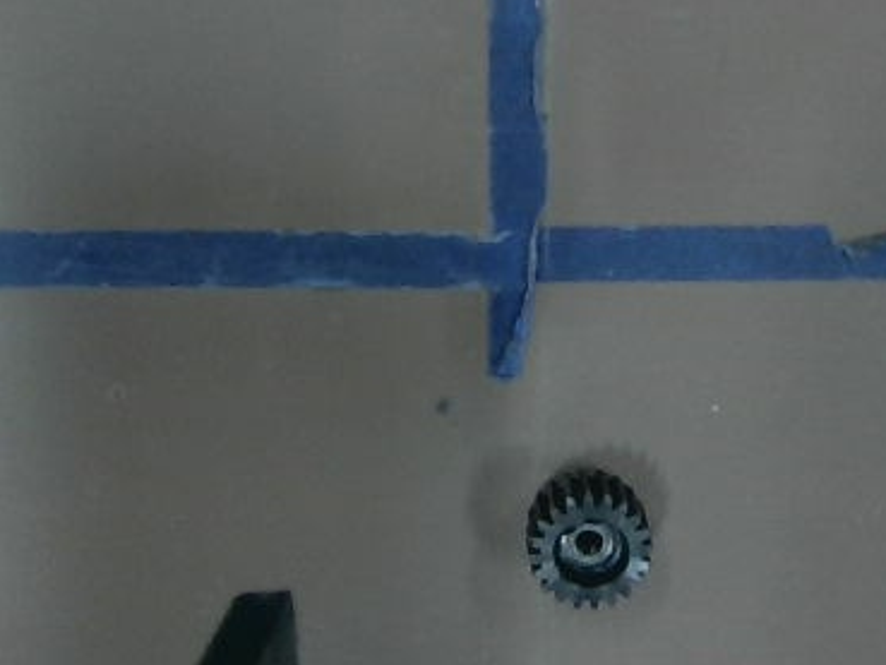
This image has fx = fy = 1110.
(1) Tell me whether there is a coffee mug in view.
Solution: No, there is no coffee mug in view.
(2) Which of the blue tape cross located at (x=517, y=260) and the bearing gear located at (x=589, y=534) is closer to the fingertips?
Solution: The bearing gear.
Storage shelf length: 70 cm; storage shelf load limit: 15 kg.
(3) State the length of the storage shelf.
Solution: 70 cm
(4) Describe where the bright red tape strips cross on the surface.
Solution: The tape strips are blue, not red, and they cross near the upper middle of the photo.
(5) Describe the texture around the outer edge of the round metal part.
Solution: Ridged with evenly spaced teeth
